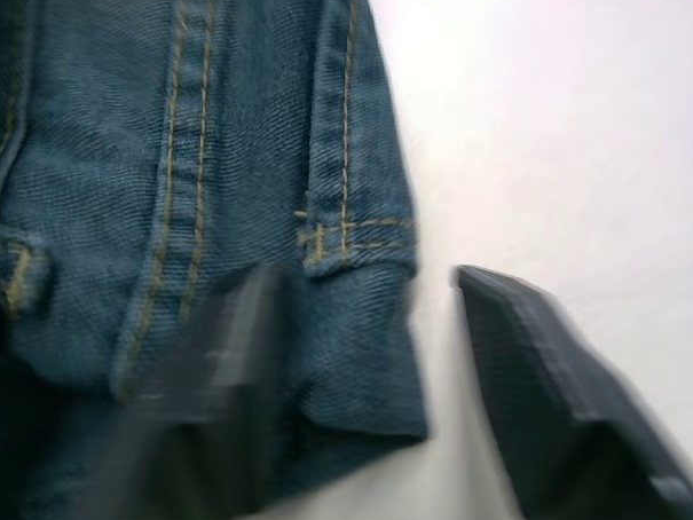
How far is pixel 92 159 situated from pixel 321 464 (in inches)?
3.33

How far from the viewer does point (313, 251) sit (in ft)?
0.318

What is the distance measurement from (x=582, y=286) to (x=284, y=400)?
70 millimetres

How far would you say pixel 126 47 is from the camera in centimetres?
11.2

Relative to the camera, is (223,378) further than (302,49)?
No

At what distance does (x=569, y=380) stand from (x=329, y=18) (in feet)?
0.318

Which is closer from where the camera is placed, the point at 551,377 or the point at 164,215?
the point at 551,377

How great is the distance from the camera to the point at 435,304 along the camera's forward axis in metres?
0.109

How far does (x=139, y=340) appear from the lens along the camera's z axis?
0.087 metres

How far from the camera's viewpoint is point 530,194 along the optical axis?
10.9cm

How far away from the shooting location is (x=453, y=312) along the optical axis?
10.6 centimetres

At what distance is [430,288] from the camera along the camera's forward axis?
11.0cm

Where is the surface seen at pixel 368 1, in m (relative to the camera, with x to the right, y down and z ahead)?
(0.006, -0.068, 0.117)

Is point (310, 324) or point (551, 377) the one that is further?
point (310, 324)

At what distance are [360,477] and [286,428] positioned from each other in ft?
0.058

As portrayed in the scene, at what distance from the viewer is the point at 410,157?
11.6 cm

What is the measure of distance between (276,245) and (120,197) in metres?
0.036

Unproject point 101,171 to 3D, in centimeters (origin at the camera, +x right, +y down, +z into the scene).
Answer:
(-5.6, -2.0, 10.2)

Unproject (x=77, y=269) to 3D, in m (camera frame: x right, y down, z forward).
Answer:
(-0.055, 0.002, 0.092)

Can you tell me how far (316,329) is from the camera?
0.092 m

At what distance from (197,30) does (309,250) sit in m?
0.066
